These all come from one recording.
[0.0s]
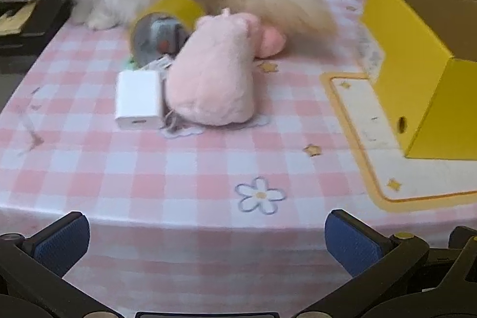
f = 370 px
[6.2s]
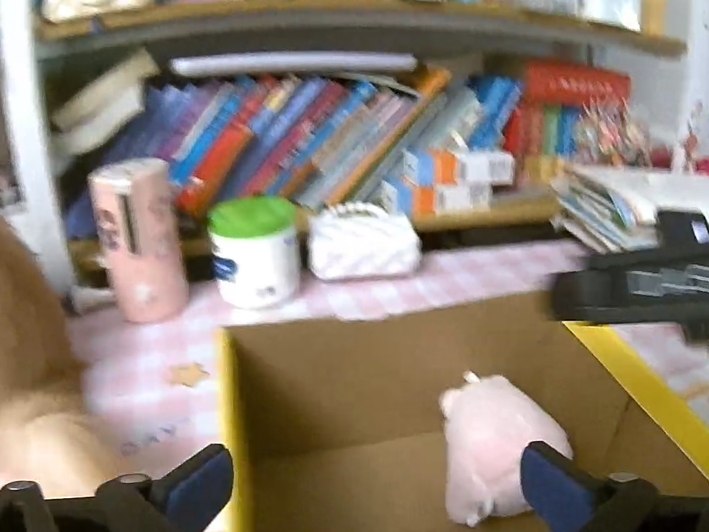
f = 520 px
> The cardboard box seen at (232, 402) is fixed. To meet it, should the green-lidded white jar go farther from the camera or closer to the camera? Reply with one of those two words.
closer
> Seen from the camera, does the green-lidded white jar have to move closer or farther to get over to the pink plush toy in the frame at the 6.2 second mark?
closer
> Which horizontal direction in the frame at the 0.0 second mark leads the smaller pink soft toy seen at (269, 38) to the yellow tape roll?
left
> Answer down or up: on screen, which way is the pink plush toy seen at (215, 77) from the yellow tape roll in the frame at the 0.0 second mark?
down
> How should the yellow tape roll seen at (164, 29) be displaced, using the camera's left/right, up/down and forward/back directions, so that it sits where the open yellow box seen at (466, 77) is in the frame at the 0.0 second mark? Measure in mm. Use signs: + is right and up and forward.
[274, -59, -110]
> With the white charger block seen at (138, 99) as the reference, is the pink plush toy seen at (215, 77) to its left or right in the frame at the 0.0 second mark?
right
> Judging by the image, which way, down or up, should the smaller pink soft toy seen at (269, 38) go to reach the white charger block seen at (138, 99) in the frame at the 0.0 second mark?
down
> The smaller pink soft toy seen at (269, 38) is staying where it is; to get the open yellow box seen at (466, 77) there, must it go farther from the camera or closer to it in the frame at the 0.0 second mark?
farther
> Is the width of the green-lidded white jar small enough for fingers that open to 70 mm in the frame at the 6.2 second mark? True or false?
false
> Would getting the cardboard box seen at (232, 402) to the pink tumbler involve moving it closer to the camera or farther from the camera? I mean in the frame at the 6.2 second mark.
farther
